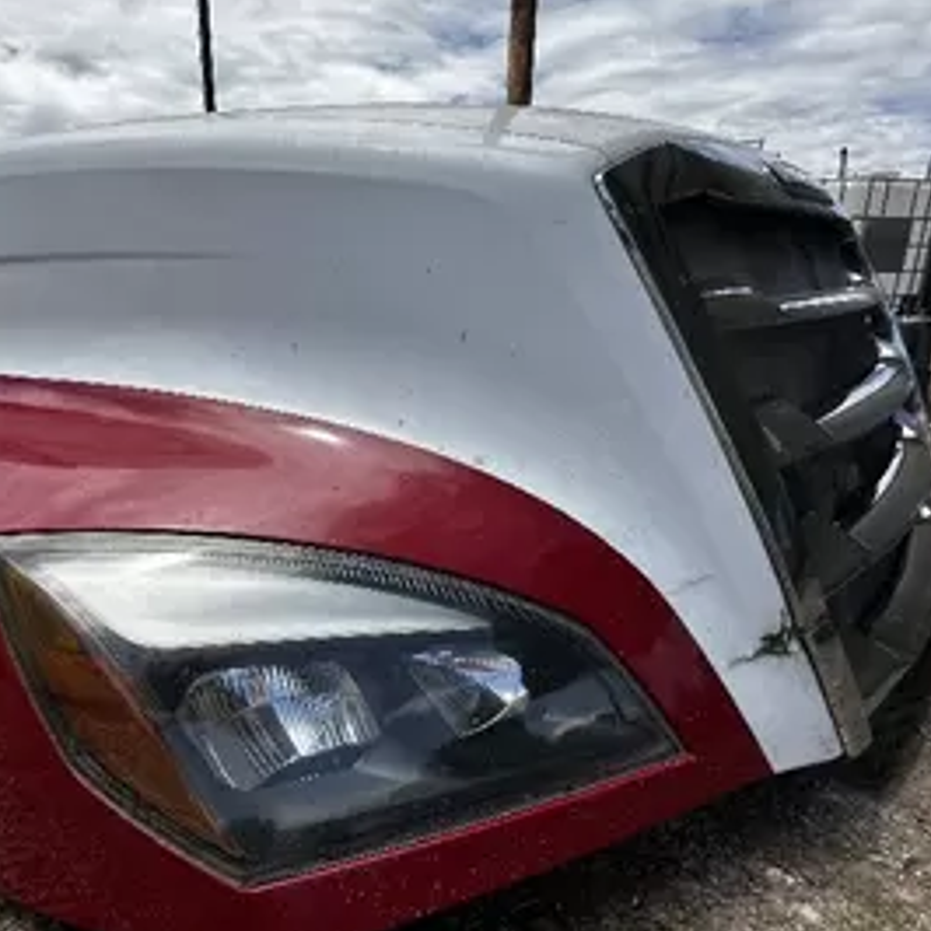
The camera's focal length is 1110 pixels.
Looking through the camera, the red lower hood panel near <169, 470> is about 1.27 meters away.
